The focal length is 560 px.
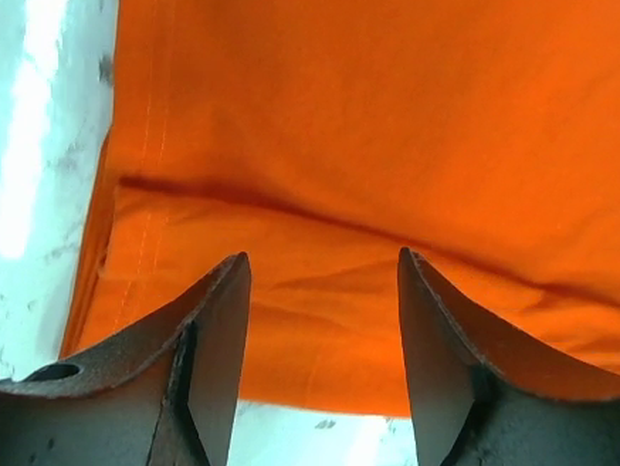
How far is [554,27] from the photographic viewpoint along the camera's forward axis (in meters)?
0.218

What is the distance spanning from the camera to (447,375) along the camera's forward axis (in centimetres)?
9.0

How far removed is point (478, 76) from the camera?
22.0 cm

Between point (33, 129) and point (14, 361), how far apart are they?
3.78 inches

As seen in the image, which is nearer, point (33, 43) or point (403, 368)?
point (33, 43)

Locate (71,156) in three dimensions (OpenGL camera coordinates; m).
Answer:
(-0.084, 0.027, -0.197)

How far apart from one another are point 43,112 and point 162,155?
4.1 cm

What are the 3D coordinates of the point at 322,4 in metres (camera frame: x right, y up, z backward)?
(0.005, 0.081, -0.194)

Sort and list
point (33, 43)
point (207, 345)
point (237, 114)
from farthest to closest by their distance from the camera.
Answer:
1. point (237, 114)
2. point (33, 43)
3. point (207, 345)

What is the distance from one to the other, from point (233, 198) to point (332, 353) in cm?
9.0

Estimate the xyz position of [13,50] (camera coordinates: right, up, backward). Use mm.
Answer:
(-96, 59, -178)

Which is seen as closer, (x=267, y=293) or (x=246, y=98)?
(x=246, y=98)

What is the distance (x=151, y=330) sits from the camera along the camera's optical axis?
94 millimetres

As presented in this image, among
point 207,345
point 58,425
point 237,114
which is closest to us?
point 58,425

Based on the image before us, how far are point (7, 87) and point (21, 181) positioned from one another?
3.3 centimetres

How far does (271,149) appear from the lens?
21.2cm

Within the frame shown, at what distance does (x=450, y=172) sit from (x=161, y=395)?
18.6 cm

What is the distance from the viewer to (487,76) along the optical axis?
0.724 ft

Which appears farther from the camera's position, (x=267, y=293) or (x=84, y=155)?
(x=267, y=293)

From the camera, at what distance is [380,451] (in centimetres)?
30.1

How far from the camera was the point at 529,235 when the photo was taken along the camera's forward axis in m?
0.259

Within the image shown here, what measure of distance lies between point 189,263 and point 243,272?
8.0 cm

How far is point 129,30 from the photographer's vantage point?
0.595 feet
